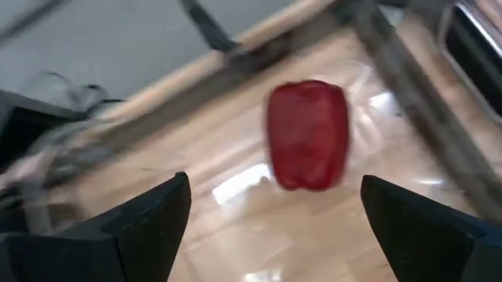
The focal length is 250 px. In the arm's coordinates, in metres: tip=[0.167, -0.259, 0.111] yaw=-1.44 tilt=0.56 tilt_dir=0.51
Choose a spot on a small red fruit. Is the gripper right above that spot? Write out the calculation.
Small red fruit: at (306, 135)
Where the gripper would land: (291, 184)
Offset right in the picture ≈ 0.013 m
Offset up in the picture ≈ 0.035 m
Picture right, in the arm's axes = (cos(yaw), sin(yaw)) = (cos(-1.44), sin(-1.44)) = (0.130, -0.991)
Picture up, in the arm's axes = (-sin(yaw), cos(yaw)) = (0.991, 0.130)
Move = offset right × picture right + offset up × picture up = 0.013 × (0.130, -0.991) + 0.035 × (0.991, 0.130) = (0.036, -0.008) m
Goal = tip + move = (0.167, -0.259) + (0.036, -0.008) = (0.203, -0.267) m
Length of the move = √(0.036² + (-0.008)²) = 0.037 m
Lined up (within 0.02 m)? 0.037 ≥ 0.02, so no
